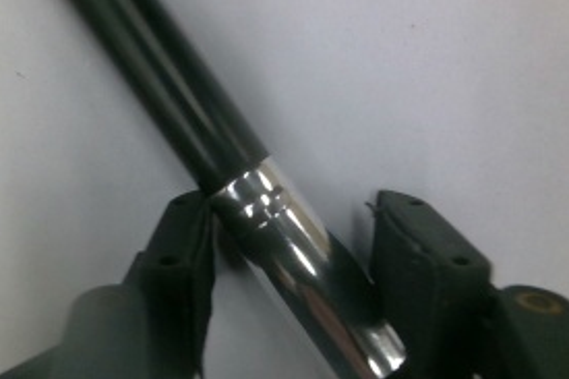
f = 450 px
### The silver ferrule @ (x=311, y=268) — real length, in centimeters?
approx. 4.8 centimeters

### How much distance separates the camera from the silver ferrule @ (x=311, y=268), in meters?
approx. 0.093 meters

